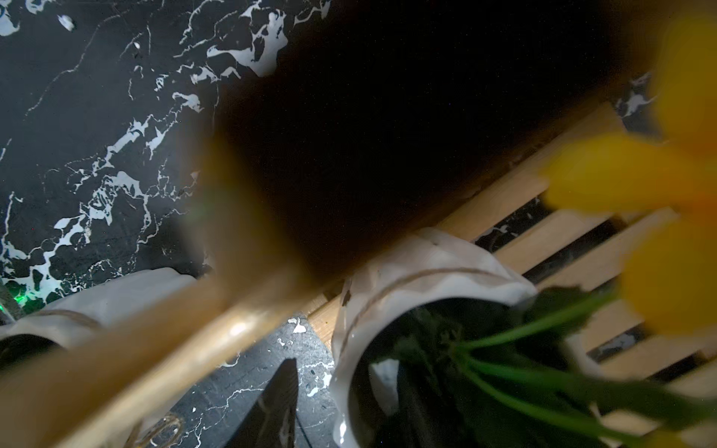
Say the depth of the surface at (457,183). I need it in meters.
0.165 meters
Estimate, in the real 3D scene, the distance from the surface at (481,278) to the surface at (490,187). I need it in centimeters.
8.8 centimeters
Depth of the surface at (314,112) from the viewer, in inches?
6.6 inches
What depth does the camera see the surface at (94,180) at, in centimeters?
19.2 centimeters
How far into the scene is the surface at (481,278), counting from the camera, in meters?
0.080 meters
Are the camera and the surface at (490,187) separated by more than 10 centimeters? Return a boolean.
true
